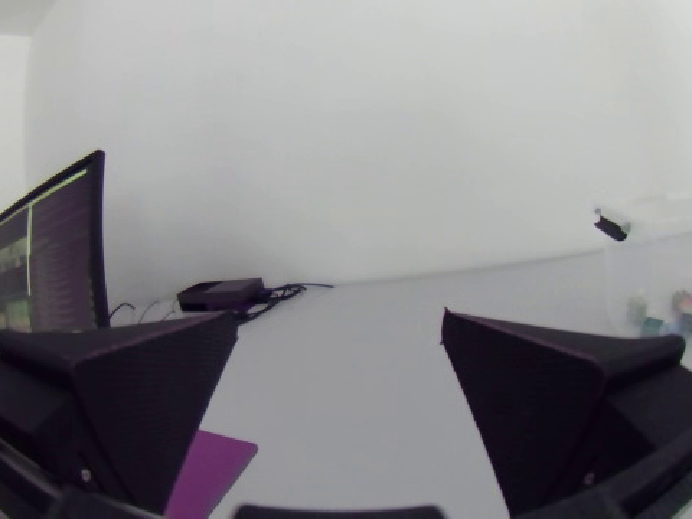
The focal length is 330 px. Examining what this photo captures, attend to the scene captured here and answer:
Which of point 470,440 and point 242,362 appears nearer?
point 470,440

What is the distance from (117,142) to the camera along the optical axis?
0.965 metres

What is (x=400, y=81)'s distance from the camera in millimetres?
679

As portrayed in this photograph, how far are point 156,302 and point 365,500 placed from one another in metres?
1.149

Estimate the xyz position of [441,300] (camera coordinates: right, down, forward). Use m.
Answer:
(0.191, 0.084, 0.631)

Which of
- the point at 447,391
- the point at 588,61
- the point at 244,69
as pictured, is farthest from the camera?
the point at 244,69

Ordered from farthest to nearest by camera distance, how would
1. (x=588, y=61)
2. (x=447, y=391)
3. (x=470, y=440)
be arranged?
(x=588, y=61) → (x=447, y=391) → (x=470, y=440)

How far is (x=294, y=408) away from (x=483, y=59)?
790 mm

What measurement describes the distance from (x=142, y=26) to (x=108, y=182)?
633 millimetres

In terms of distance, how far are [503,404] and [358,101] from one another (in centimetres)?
77.0

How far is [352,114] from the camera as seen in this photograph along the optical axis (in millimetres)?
733

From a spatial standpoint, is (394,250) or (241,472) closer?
(241,472)

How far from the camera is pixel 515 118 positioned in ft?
2.072

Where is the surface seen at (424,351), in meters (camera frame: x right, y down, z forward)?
(0.116, 0.137, 0.464)

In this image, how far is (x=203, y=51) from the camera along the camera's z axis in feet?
2.560

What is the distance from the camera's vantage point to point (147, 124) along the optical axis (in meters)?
0.905

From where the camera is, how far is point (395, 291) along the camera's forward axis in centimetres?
74.0

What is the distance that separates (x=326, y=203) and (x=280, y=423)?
569 millimetres

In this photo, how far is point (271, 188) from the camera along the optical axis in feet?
2.762

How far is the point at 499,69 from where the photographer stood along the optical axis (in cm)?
60.6

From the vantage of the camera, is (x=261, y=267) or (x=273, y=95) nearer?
(x=273, y=95)

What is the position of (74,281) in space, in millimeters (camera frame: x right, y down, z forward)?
(-478, 51, 430)

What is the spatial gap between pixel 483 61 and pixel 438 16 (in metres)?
0.156
